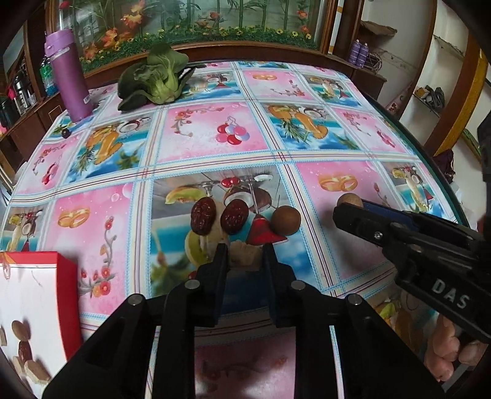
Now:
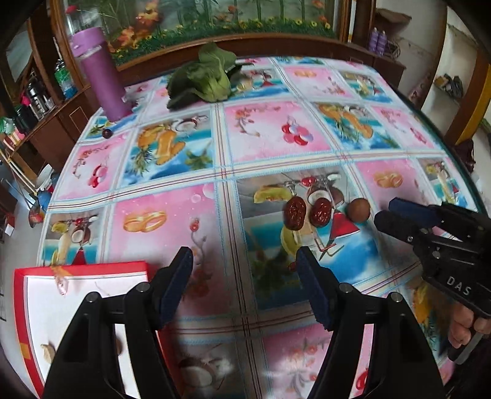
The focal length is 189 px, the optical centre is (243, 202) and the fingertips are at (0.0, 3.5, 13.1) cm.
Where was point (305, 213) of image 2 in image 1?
[215, 217]
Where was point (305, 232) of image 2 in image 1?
[214, 238]
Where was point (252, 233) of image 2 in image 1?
[157, 235]
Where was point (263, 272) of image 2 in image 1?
[161, 279]
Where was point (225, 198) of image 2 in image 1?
[139, 198]
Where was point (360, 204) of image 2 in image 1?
[288, 211]
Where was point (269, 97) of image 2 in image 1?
[217, 98]
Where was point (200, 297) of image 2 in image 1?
[102, 296]
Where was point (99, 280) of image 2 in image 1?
[34, 270]
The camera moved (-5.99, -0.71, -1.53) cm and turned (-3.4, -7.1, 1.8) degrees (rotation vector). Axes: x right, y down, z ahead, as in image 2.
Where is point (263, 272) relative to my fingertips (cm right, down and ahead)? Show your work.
Same point in image 1: (161, 279)
Lens distortion: too large to triangulate
Estimated depth ≈ 14.7 cm
Right of the camera ≈ 1.6 cm
Down from the camera ≈ 5.8 cm
From the fingertips = (right, down, depth) − fingertips = (1.6, 5.8, 14.7) − (0.0, 3.5, 13.1) = (1.6, 2.3, 1.6) cm
Between the fingers? no
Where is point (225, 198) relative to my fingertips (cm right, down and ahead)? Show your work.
Same point in image 1: (139, 198)
Lens distortion: too large to triangulate
Estimated depth ≈ 18.5 cm
Right of the camera = (x − centre x) × depth / focal length = (225 − 243) × 18.5 / 189 = -1.8 cm
Down from the camera = (y − centre y) × depth / focal length = (198 − 202) × 18.5 / 189 = -0.4 cm
From the fingertips = (right, down, depth) − fingertips = (-1.8, -0.4, 18.5) − (0.0, 3.5, 13.1) = (-1.8, -3.9, 5.4) cm
Between the fingers? no
